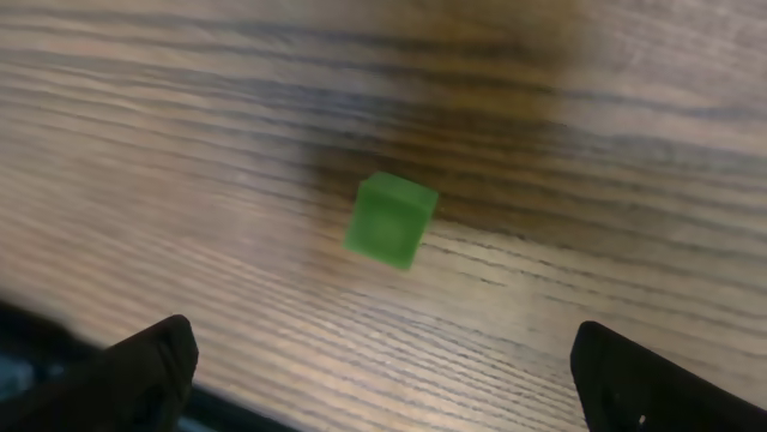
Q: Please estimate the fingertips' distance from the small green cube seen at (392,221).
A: 46 millimeters
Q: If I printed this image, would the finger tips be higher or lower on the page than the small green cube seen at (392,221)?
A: lower
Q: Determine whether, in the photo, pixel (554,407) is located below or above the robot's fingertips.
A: below
